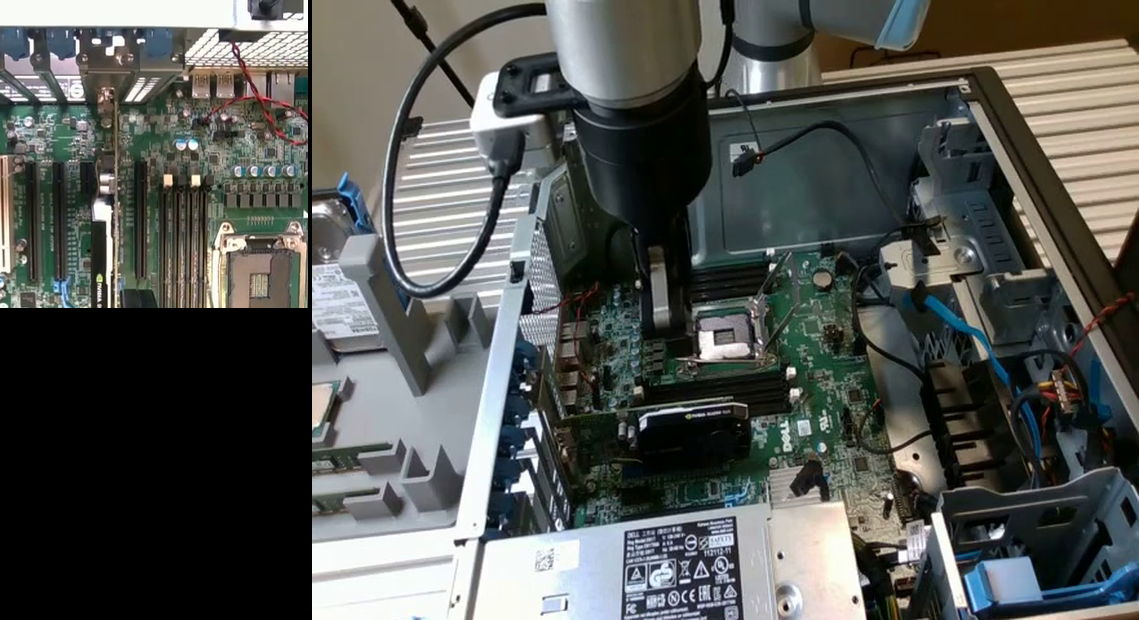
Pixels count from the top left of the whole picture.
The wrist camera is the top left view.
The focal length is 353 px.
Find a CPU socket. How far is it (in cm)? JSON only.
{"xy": [259, 280], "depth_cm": 27.7}
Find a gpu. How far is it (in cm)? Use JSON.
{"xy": [102, 254], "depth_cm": 20.1}
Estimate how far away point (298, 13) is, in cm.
12.0
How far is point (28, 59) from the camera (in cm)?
16.3
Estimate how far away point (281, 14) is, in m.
0.120
